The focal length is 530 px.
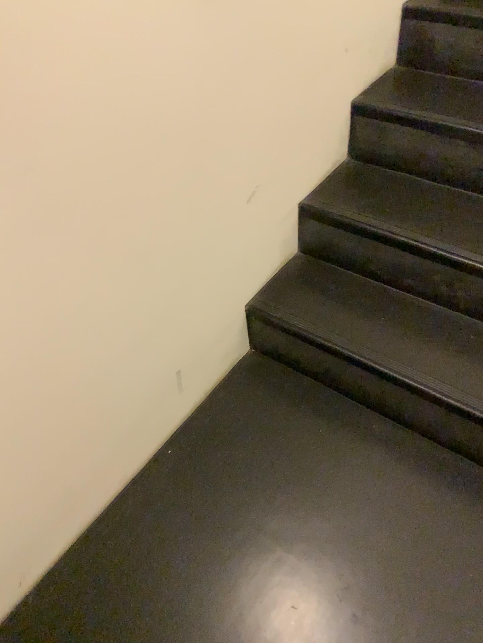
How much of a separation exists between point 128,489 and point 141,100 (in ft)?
2.91

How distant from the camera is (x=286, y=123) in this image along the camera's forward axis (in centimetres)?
125

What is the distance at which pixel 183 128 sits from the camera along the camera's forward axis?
0.97 meters

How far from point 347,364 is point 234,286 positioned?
35 cm

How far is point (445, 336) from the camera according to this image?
1.30 meters

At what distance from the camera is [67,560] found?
1180 mm

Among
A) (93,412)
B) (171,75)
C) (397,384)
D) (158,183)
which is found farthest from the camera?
(397,384)

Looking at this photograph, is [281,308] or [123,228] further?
[281,308]

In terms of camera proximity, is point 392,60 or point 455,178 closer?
point 455,178

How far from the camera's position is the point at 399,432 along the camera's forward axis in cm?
133

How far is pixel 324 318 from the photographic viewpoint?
1.38m

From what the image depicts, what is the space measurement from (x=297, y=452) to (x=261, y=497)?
0.48 feet

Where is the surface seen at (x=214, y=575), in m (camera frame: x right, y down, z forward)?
(-0.06, 0.56, 1.14)

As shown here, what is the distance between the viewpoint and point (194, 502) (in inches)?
49.4

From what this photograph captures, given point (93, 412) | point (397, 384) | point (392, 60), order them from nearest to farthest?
point (93, 412)
point (397, 384)
point (392, 60)

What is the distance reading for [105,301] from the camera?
0.99 metres

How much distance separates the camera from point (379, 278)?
1446mm

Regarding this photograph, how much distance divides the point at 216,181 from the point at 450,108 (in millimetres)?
756

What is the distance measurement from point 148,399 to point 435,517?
695mm

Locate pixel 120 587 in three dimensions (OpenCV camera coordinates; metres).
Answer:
(-0.26, 0.58, 1.14)

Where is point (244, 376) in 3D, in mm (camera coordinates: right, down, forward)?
(10, 175, 1497)

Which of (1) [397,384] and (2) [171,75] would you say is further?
(1) [397,384]

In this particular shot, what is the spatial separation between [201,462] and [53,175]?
81 cm
